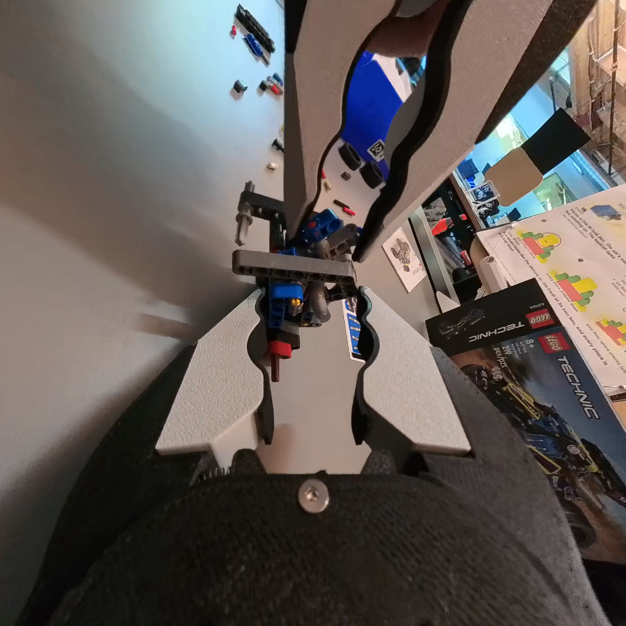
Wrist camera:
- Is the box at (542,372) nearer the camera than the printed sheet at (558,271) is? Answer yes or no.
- Yes.
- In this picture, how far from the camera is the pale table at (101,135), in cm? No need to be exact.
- About 14 cm.
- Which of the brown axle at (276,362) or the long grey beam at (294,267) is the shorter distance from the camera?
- The long grey beam.
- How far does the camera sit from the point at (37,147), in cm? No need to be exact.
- About 12 cm.
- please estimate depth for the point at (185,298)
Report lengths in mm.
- About 142 mm.
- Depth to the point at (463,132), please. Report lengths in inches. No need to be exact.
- About 4 in.
